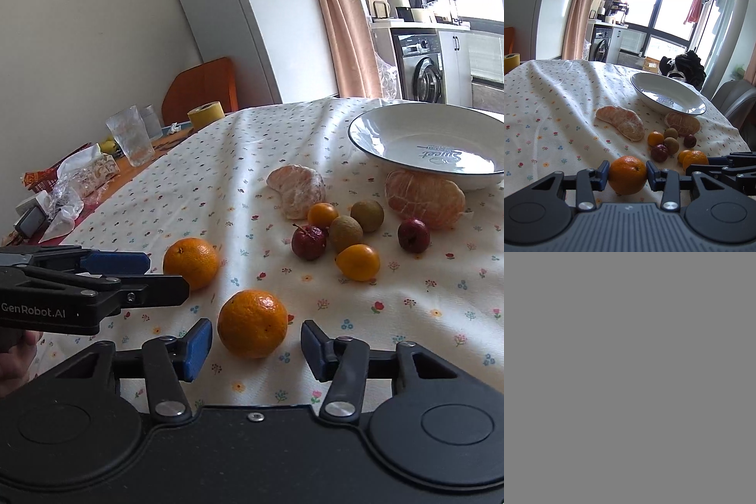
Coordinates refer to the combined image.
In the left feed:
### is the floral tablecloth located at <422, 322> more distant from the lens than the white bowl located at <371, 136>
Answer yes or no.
no

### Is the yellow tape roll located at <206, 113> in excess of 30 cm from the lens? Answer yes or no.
yes

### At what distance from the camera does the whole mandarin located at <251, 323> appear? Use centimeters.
15.1 cm

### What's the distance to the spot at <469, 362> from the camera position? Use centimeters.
11.5 cm

